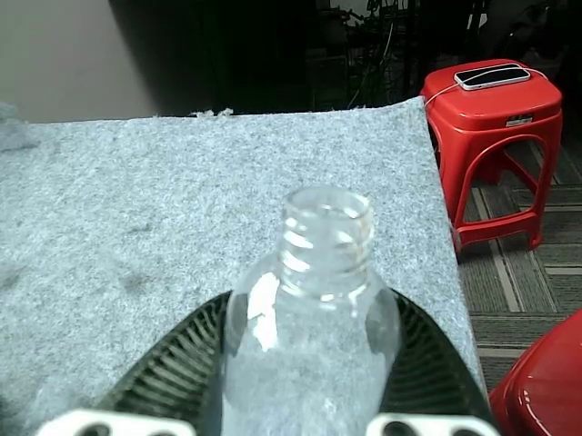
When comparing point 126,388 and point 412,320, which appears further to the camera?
point 412,320

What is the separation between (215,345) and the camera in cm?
10.1

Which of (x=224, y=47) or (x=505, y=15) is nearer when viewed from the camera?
(x=224, y=47)

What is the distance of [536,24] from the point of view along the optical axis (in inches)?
55.58

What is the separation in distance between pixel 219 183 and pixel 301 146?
0.259 ft

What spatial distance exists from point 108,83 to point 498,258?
3.671 feet

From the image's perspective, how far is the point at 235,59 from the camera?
1.256 m

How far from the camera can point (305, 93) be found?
6.204 feet

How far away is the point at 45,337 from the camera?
23.8 centimetres

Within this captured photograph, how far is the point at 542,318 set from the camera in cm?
103.3

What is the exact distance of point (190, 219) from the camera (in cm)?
29.9

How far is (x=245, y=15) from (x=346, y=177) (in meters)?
1.171

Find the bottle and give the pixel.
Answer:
(319, 273)

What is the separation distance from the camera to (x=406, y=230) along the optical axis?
270mm

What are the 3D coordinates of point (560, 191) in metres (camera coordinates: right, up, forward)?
(0.855, 0.090, 1.357)

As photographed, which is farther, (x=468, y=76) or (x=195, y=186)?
(x=468, y=76)

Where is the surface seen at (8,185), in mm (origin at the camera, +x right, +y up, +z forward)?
(-254, 28, 356)
